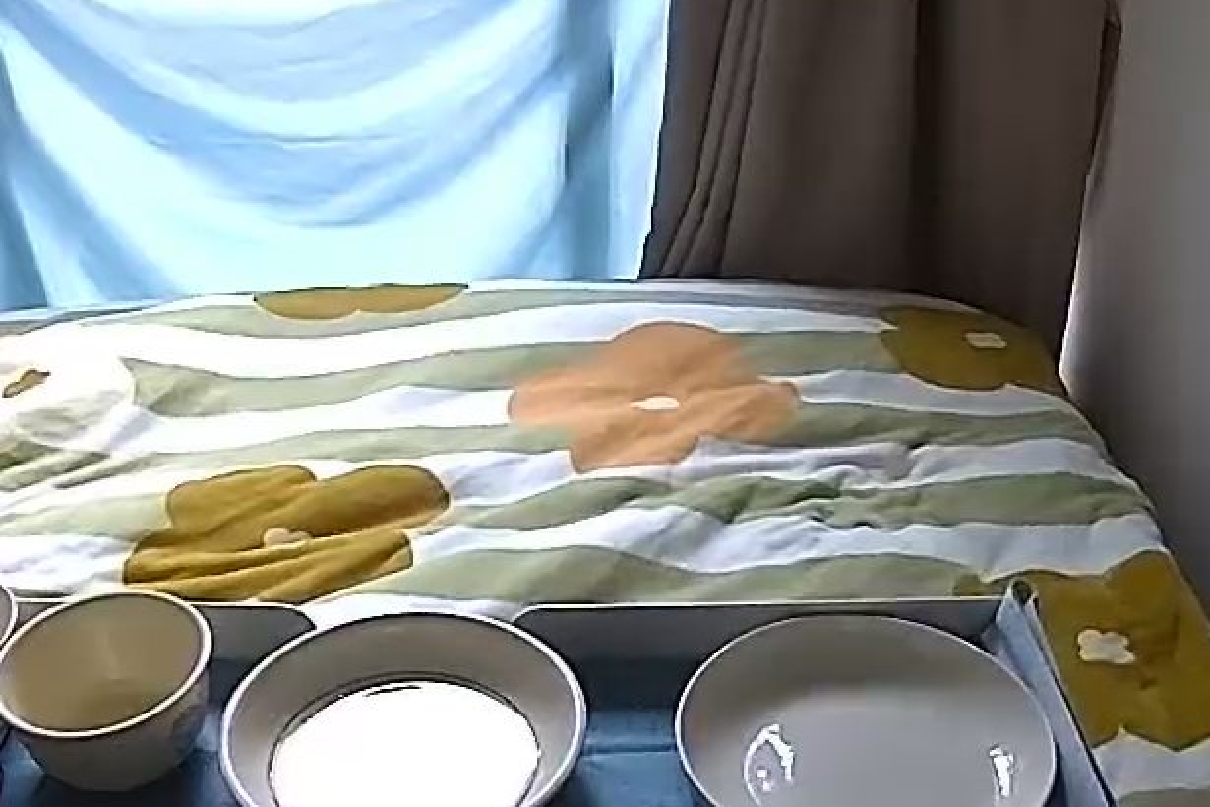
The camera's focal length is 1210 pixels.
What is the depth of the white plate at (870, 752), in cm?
58.7
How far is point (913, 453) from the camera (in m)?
1.204
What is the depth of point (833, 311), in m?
1.440
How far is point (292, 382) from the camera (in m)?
1.311
